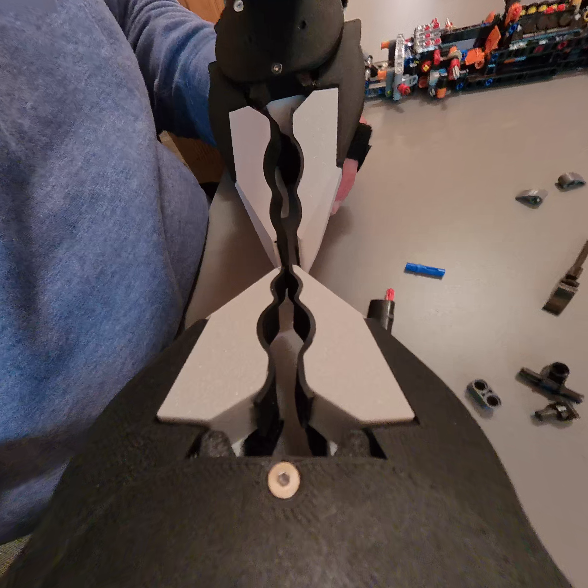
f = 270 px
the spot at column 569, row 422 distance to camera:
5.1 in
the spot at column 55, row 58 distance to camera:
6.1 in
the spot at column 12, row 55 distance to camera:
5.5 in
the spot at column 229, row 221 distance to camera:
10.2 in
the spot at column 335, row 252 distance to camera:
8.3 in
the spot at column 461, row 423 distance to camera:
2.5 in
